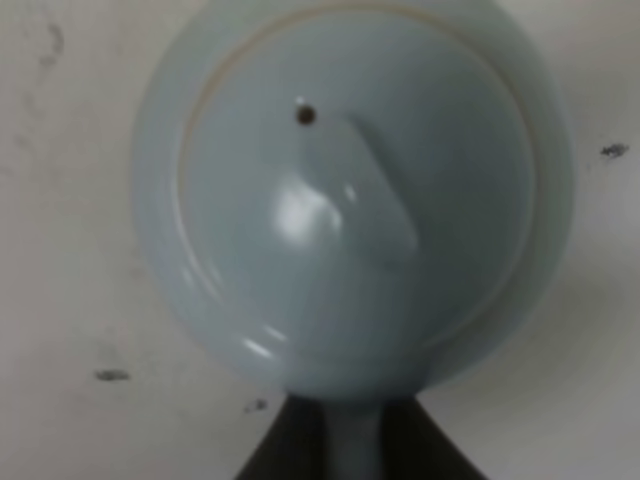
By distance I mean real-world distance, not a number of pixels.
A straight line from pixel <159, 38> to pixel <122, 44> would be 11 mm long.
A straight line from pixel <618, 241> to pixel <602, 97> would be 68 mm long.
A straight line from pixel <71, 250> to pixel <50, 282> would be 16 mm long.
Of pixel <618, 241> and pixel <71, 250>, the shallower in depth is pixel <71, 250>.
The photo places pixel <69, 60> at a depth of 180 mm.
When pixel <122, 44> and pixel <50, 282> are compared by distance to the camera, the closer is pixel <122, 44>.
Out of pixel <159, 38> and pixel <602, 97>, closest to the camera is pixel <159, 38>.
